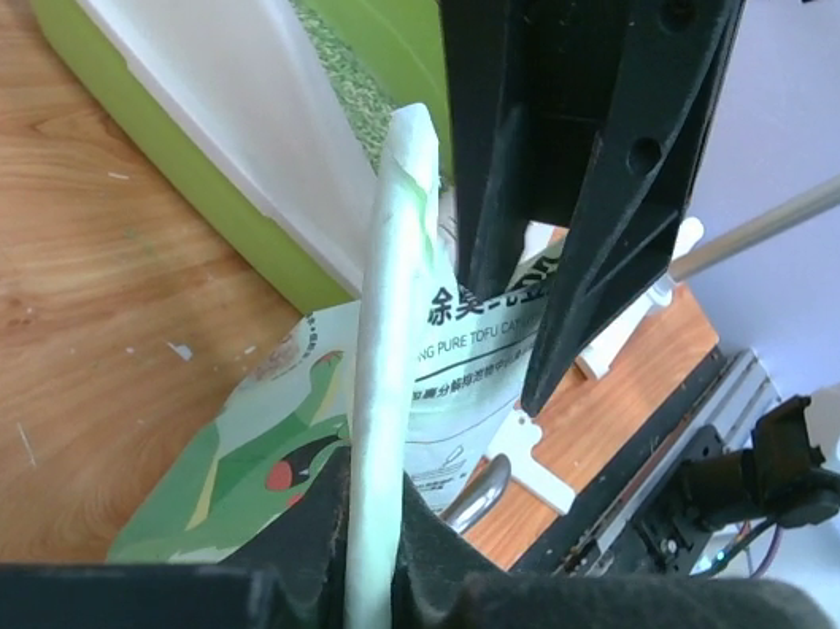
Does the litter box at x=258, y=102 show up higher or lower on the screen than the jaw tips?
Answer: higher
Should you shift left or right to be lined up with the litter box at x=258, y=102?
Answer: left
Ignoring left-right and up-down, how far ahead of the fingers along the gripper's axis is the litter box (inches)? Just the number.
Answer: 8
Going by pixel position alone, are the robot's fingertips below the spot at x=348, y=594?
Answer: no
